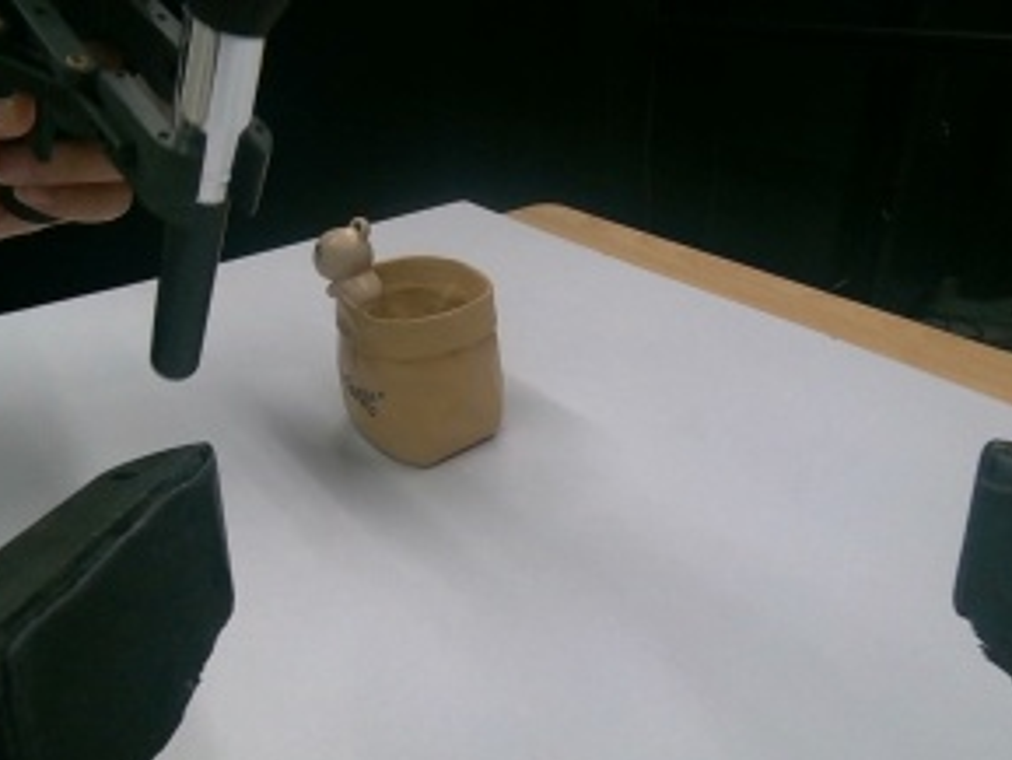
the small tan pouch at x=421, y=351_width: 7.6 cm
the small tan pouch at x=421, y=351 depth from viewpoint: 33.1 cm
